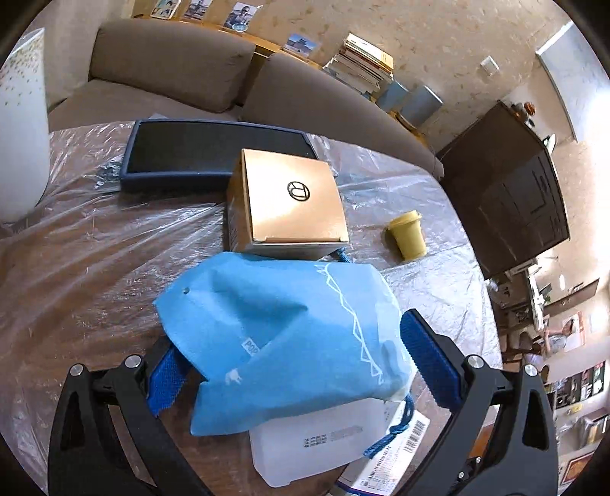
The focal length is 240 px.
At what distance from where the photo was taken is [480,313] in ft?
0.84

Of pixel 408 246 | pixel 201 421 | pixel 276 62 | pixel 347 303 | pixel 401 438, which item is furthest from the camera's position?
pixel 276 62

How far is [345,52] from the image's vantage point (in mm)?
685

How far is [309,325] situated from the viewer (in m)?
0.09

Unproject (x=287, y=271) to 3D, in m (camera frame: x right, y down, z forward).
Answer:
(-0.006, 0.010, 0.103)

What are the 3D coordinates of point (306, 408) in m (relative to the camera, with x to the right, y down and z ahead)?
(0.002, 0.066, 0.081)

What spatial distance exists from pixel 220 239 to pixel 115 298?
76mm

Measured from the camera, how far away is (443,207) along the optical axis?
327 mm

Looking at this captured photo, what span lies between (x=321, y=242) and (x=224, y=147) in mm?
101

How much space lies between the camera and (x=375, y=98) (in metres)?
0.89

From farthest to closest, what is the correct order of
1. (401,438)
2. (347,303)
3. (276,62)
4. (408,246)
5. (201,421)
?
(276,62) > (408,246) > (401,438) > (347,303) > (201,421)

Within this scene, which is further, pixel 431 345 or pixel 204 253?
pixel 204 253

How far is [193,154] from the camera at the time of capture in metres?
0.14

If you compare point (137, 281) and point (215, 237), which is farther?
point (215, 237)

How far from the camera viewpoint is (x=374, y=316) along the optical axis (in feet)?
0.35

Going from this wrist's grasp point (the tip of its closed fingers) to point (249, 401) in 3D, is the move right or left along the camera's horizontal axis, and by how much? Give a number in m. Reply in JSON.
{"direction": "left", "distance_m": 0.020}

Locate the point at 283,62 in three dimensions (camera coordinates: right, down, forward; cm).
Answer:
(-7.1, -70.2, 67.7)

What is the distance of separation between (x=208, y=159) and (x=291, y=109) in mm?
829

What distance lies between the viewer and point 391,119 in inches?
32.61

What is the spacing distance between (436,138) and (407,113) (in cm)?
24.8

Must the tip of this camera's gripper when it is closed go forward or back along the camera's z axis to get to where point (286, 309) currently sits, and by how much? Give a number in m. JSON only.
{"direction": "back", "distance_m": 0.040}

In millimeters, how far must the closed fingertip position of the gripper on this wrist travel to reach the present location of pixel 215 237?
69

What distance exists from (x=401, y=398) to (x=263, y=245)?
0.11 m

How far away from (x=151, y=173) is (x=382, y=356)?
0.17 meters

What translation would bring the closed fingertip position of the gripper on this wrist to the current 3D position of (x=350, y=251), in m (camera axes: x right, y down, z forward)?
(0.041, -0.032, 0.062)

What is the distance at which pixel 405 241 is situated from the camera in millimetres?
211

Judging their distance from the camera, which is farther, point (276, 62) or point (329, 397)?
point (276, 62)
